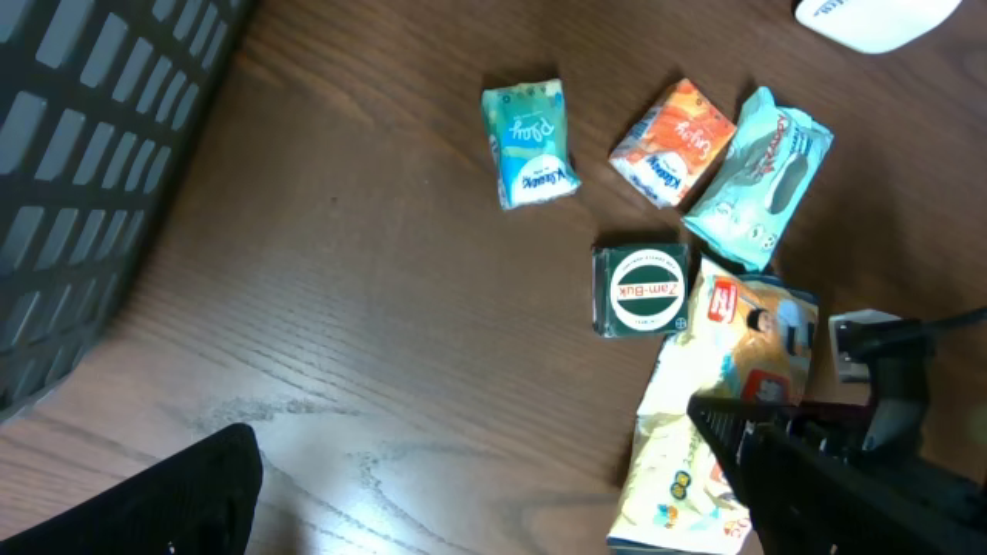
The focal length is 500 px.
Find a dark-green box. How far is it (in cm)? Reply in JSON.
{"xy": [639, 270], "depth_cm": 34.0}
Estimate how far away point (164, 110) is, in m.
0.24
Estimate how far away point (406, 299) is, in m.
0.34
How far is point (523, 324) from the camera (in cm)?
35.5
